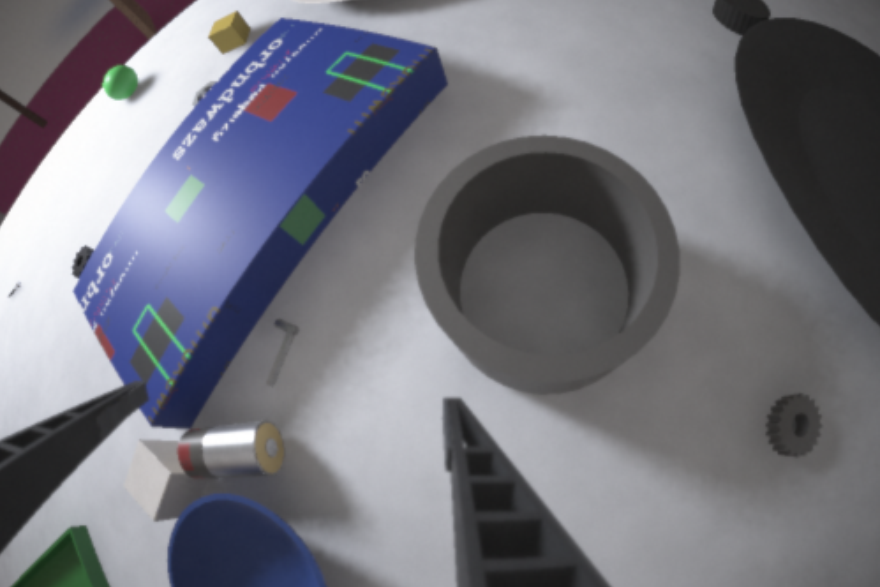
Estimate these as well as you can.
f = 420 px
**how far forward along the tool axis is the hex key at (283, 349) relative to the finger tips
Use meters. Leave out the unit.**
0.086

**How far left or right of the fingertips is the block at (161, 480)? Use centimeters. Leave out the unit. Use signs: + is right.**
-8.8

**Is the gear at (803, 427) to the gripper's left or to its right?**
right

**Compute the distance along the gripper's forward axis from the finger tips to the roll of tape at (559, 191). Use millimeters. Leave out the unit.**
74

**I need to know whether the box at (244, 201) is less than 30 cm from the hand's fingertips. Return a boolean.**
true

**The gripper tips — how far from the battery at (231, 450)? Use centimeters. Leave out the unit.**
8.0

